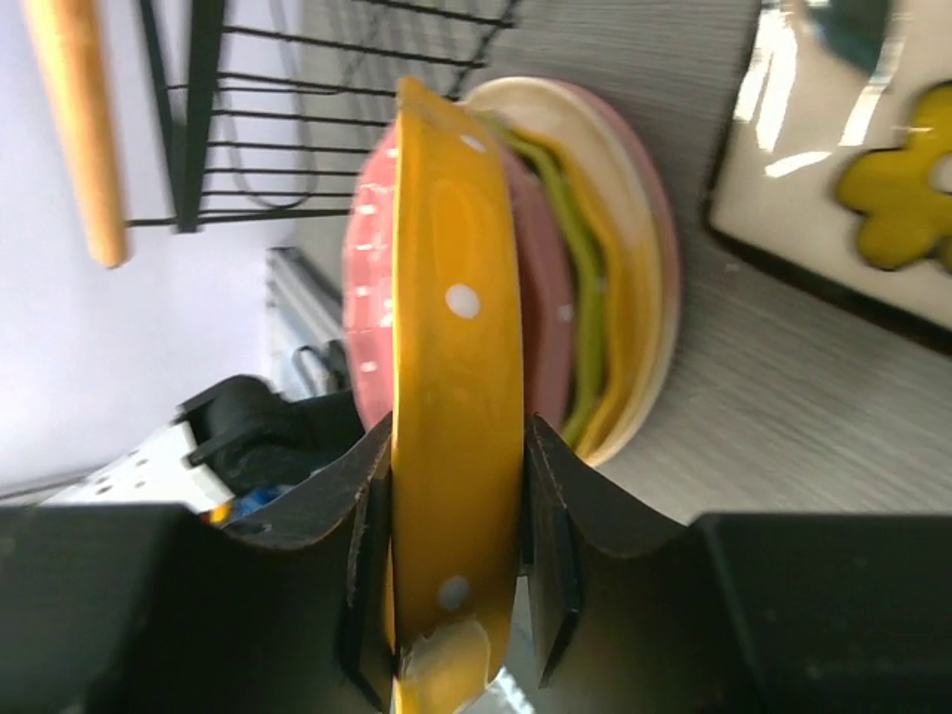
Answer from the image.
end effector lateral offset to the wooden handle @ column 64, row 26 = 12.4 centimetres left
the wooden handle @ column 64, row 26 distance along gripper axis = 10.8 centimetres
